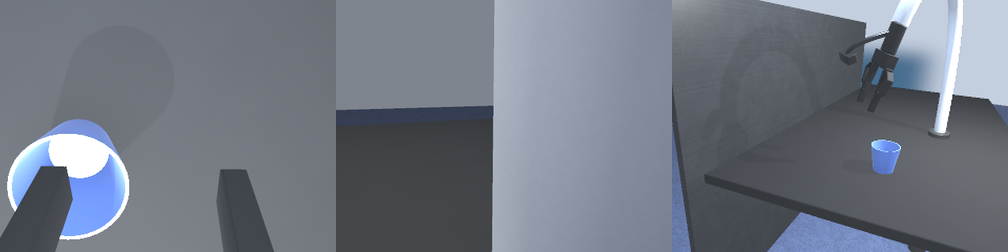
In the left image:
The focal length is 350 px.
### When you look at this picture and think about how far things are from the camera, which would you say is nearer, the surface at (260, 182) or the surface at (49, 20)?
surface at (49, 20)

### whats closer to the camera the surface at (17, 186) or the cup at (85, 174)
surface at (17, 186)

### Please verify whether the lens is less than 60 centimetres from the surface at (235, 14). True or false?
True.

### If I'm looking through this camera, how far away is the surface at (182, 32), in cm? Number only.
31.6

### Need depth of the surface at (233, 162) from the camera. I need it in cm. Number only.
36.4

### Measure the straight-line distance from the cup at (85, 174) to the surface at (235, 14). I need it in cm. Number only.
20.7

### Depth reading at the surface at (281, 128), in cm? Number only.
36.0

